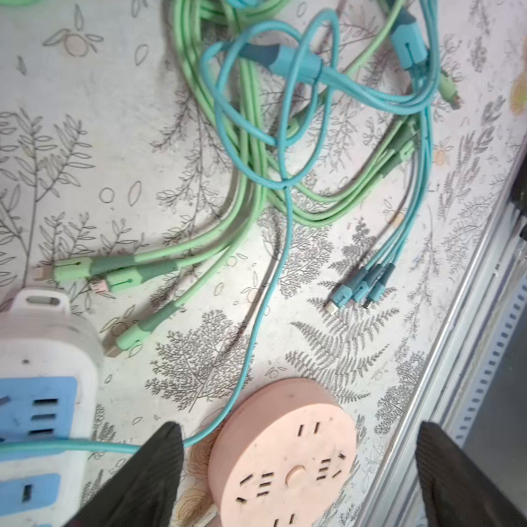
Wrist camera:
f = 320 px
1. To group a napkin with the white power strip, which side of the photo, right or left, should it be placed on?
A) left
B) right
A) left
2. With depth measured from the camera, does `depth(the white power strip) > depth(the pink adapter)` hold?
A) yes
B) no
B) no
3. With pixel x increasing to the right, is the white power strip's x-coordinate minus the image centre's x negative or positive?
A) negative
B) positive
A) negative
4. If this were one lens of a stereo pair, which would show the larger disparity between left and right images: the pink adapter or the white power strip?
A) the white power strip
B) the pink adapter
A) the white power strip
